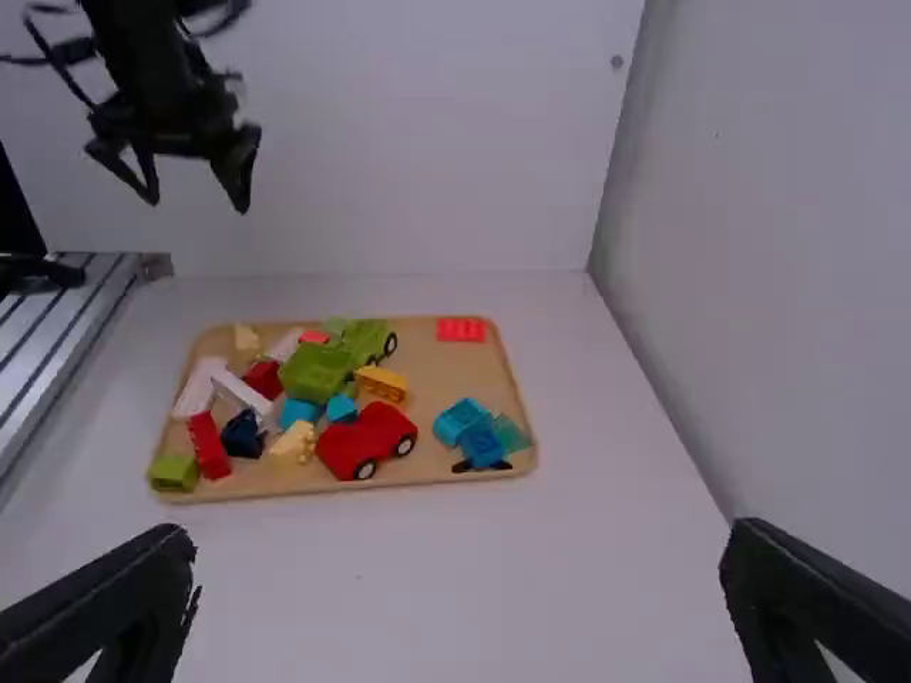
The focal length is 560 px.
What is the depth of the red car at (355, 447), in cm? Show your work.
Real size ≈ 9.0 cm
Opposite edges: (328, 466), (403, 416)
Size in the image = sqrt((403 - 328)^2 + (466 - 416)^2) = 90 px
Distance from the camera = focal length * real size / size in the image = 560 * 9.0 / 90 = 56.0 cm
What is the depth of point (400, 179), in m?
0.766
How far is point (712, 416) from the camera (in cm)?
59.8
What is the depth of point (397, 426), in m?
0.564
